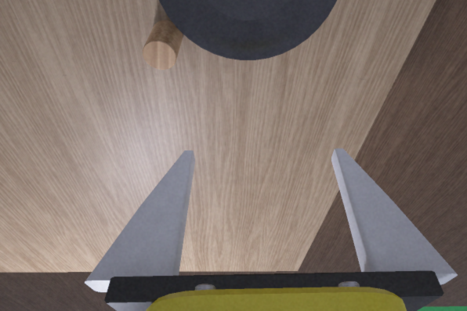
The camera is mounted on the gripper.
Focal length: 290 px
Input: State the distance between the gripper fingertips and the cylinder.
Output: 23 centimeters
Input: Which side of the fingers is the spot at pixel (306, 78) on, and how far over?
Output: 8 centimeters right
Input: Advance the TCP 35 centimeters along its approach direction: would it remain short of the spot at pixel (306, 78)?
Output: No
